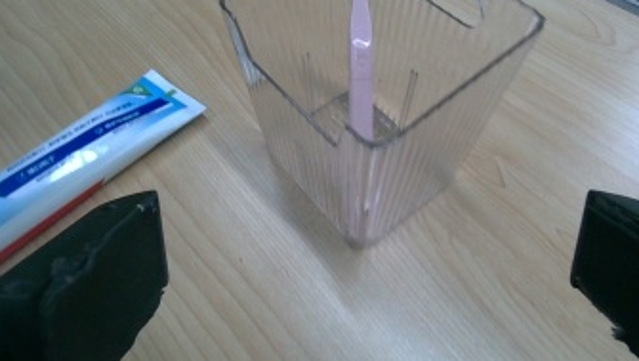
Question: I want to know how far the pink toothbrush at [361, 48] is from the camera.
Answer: 20.4 cm

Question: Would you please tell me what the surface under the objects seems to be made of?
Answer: It seems to be made of light wood or a wood-look laminate.

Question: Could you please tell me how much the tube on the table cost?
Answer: Sorry, the photo can't show that.

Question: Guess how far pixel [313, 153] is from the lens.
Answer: 19.1 cm

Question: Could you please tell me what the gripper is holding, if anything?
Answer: The gripper doesn't appear to be holding anything.

